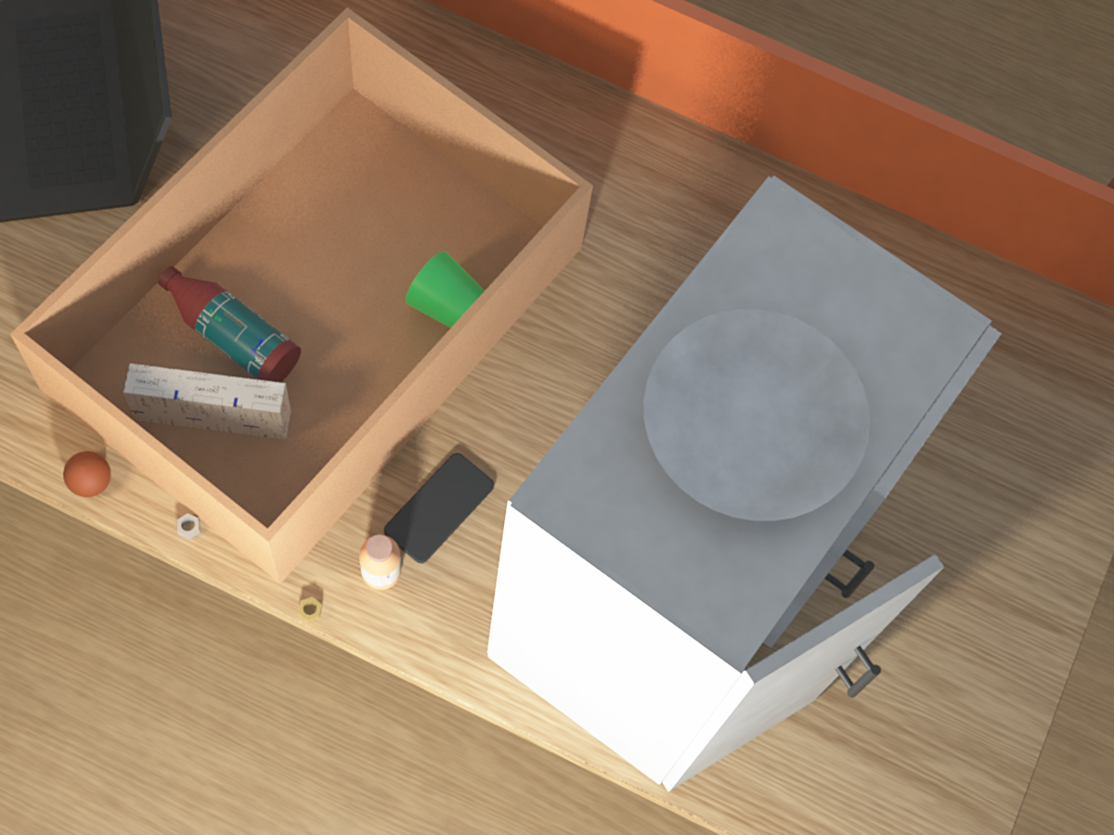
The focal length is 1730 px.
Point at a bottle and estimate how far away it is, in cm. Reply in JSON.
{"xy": [232, 327], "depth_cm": 215.1}
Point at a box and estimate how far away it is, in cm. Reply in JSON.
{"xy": [208, 401], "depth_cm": 208.2}
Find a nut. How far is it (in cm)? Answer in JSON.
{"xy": [306, 603], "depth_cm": 208.7}
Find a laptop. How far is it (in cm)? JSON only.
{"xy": [79, 104], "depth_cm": 231.4}
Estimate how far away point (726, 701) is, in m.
1.618
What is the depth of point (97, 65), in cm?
233.7
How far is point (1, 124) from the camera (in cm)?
229.4
